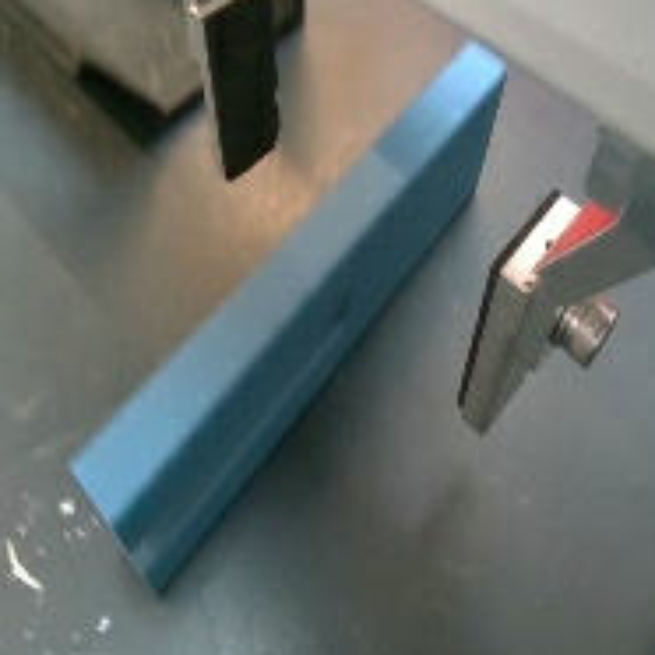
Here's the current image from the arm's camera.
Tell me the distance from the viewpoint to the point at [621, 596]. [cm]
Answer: 14.1 cm
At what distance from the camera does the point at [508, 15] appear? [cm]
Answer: 7.4 cm
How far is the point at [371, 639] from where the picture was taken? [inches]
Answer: 5.3 in
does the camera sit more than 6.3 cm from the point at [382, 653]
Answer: Yes
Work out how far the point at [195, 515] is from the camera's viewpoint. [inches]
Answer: 5.3 in
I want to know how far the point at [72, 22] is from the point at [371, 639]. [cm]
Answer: 21.6 cm
